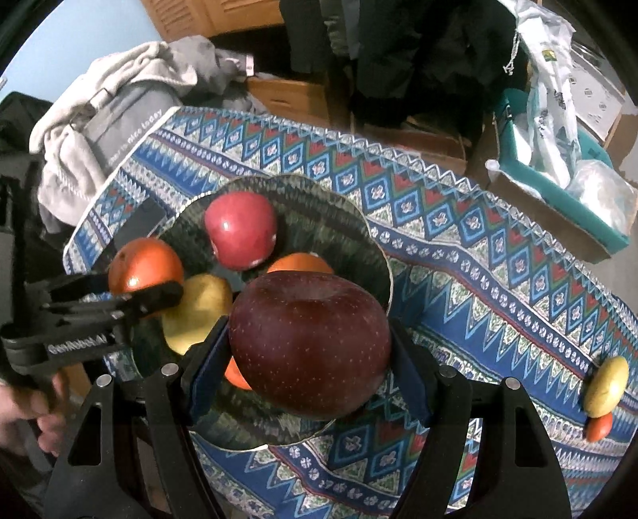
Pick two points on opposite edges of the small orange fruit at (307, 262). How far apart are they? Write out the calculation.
Actual size ≈ 4.0 cm
Opposite edges: (274, 262), (327, 263)
Size in the image = √((327 − 274)² + (263 − 262)²) = 53 px
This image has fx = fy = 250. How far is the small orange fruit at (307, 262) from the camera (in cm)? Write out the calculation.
Depth = focal length × actual size ÷ size in the image = 250 × 4.0 ÷ 53 = 18.9 cm
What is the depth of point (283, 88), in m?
0.647
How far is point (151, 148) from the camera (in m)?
0.345
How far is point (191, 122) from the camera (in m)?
0.337
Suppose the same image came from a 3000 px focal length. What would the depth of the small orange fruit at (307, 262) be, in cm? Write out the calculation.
Depth = focal length × actual size ÷ size in the image = 3000 × 4.0 ÷ 53 = 226.4 cm
